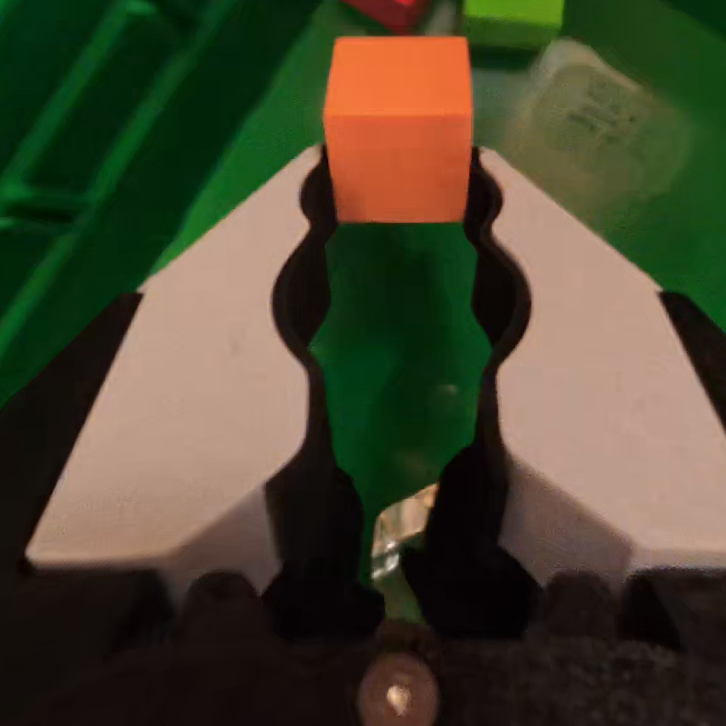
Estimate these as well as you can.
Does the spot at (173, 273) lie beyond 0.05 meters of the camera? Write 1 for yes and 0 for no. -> 1
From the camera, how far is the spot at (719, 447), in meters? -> 0.073 meters
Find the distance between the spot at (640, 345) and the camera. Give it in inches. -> 3.3 inches
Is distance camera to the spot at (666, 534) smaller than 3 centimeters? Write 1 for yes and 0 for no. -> 0
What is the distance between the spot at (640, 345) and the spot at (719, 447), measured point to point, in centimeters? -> 1.6 centimeters
